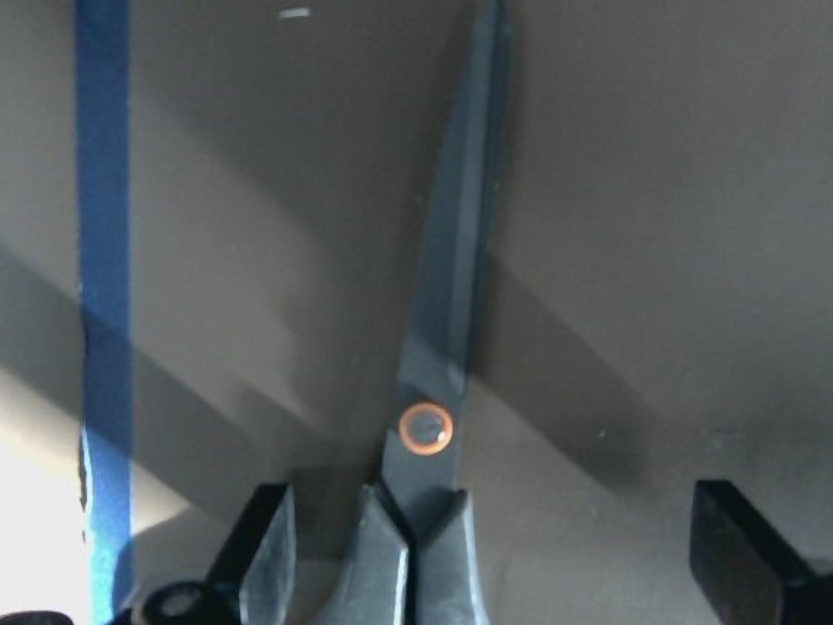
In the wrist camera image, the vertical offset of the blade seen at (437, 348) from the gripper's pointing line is 39 millimetres up.
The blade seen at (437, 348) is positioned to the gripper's left.
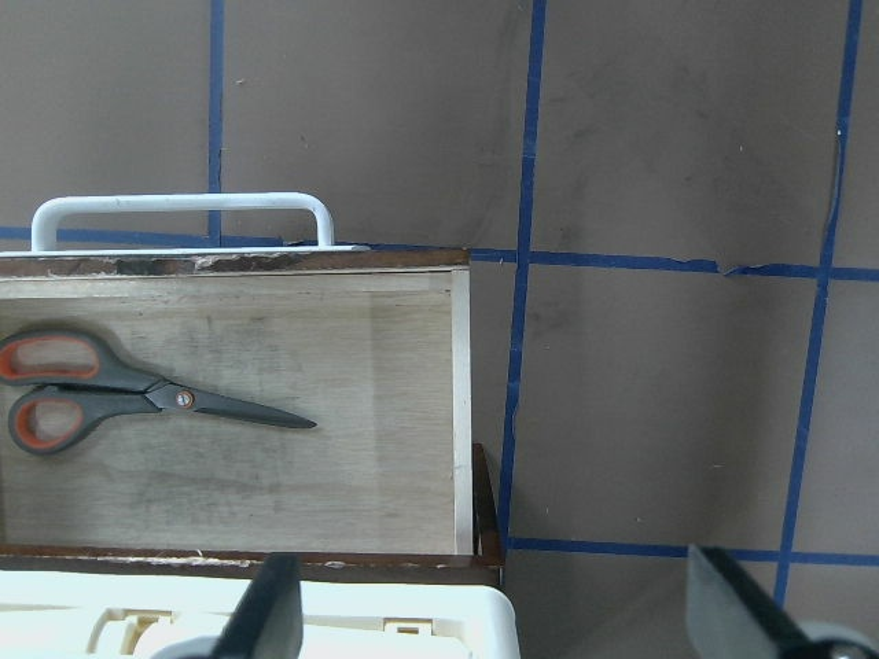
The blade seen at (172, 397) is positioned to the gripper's left.
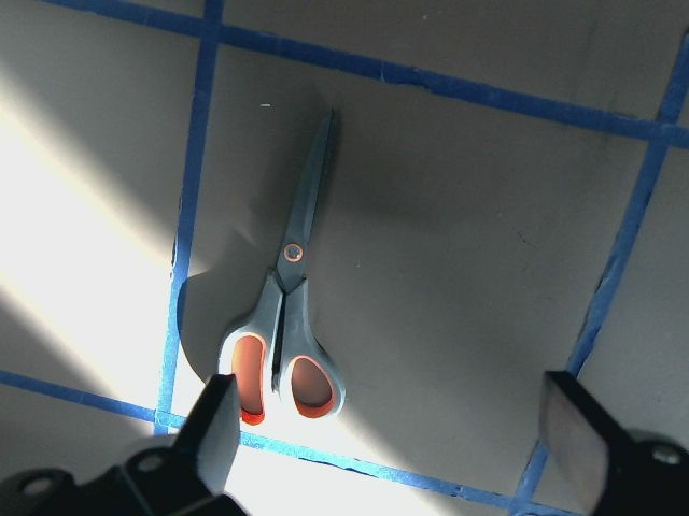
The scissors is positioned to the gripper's left.
